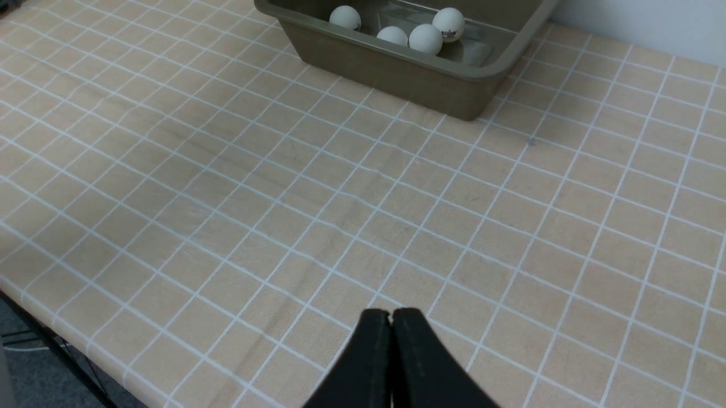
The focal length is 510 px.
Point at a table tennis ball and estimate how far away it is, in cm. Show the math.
Position in the image: (424, 38)
Edge pixels: (410, 33), (442, 43)
Size in the image = √((442 − 410)² + (43 − 33)²) = 34 px
Physical size ≈ 3.9 cm
Distance = focal length × physical size ÷ size in the image = 510 × 3.9 ÷ 34 = 58.5 cm
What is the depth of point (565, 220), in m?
0.477
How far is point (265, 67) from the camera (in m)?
0.647
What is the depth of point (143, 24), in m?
0.724
